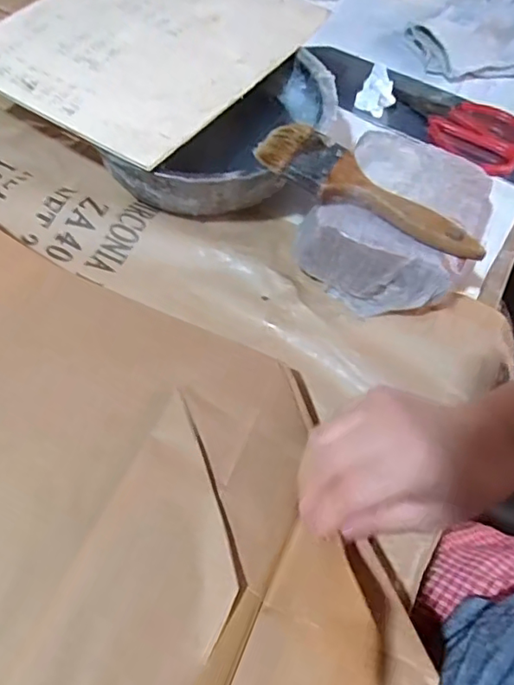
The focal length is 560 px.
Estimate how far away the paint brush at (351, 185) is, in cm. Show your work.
Opposite edges: (268, 133), (479, 260)
Physical span parallel to the image plane ≈ 18.0 cm
Span in the image = √((479 - 268)² + (260 - 133)²) = 246 px
Distance = focal length × physical span / span in the image = 560 × 18.0 / 246 = 41.0 cm
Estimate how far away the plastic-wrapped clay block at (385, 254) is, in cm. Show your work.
Opposite edges: (458, 157), (351, 310)
Physical span parallel to the image plane ≈ 15.1 cm
Span in the image = √((458 - 351)² + (310 - 157)²) = 187 px
Distance = focal length × physical span / span in the image = 560 × 15.1 / 187 = 45.2 cm
